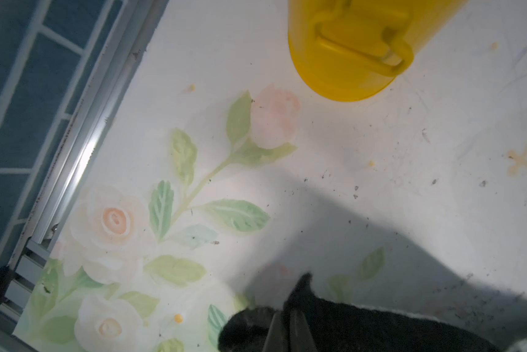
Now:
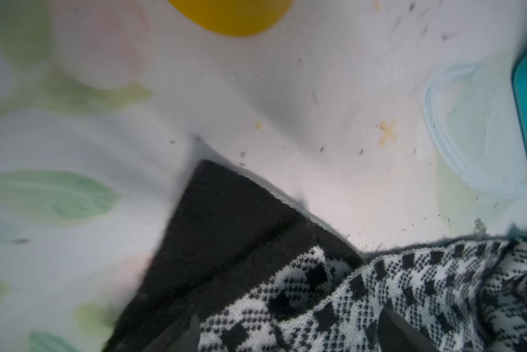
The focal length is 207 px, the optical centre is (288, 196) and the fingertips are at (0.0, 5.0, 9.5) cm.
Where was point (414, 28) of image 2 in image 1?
out of view
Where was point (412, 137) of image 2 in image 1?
out of view
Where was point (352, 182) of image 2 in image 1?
[474, 215]
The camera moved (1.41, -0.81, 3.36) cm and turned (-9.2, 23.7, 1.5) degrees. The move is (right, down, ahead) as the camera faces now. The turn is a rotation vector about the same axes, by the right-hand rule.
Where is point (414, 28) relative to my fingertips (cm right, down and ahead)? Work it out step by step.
In image 1: out of view, so can't triangulate
Depth ≈ 16.8 cm
Right of the camera ≈ 10.3 cm
Down from the camera ≈ -12.8 cm
From the fingertips = (right, down, depth) - fingertips = (10.3, -12.8, 16.8) - (0.0, 5.0, 9.5) = (10.3, -17.8, 7.3) cm
Between the fingers? no
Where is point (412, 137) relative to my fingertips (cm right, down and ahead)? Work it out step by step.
In image 1: out of view, so can't triangulate
Depth ≈ 19.5 cm
Right of the camera ≈ 11.8 cm
Down from the camera ≈ -5.2 cm
From the fingertips = (right, down, depth) - fingertips = (11.8, -5.2, 19.5) - (0.0, 5.0, 9.5) = (11.8, -10.2, 10.0) cm
Between the fingers? no
